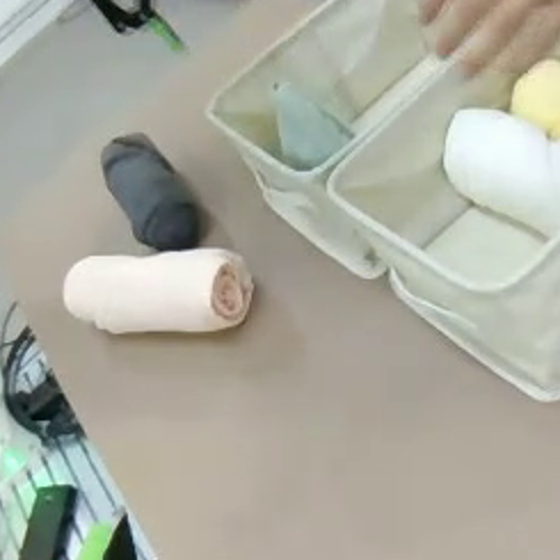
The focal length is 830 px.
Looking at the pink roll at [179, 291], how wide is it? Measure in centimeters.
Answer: 7.5
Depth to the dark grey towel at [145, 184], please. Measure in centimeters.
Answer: 91.6
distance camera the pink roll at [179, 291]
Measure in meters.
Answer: 0.780
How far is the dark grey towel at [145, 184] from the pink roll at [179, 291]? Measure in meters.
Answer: 0.198
